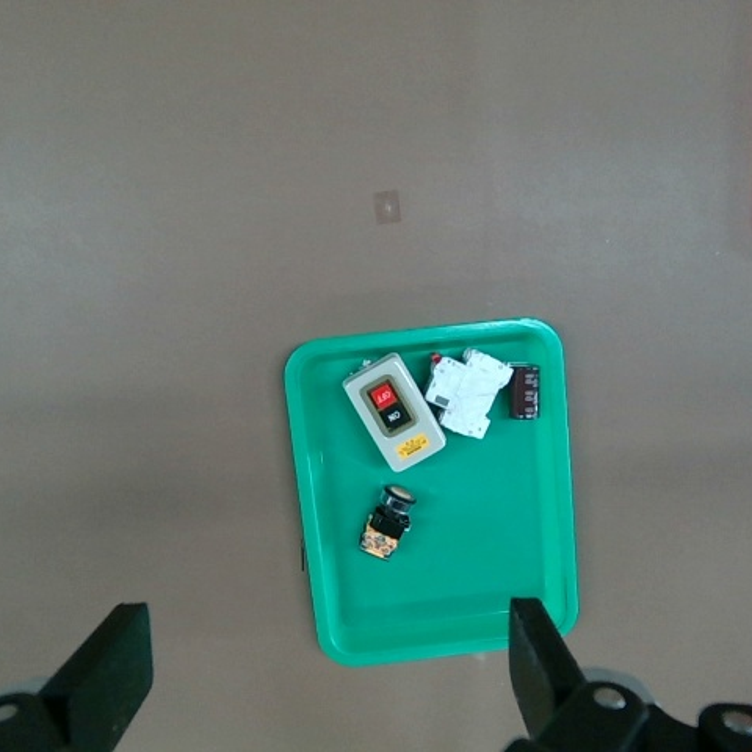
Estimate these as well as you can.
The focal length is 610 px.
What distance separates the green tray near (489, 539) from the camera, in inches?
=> 24.5 in.
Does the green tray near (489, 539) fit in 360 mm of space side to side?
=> Yes.
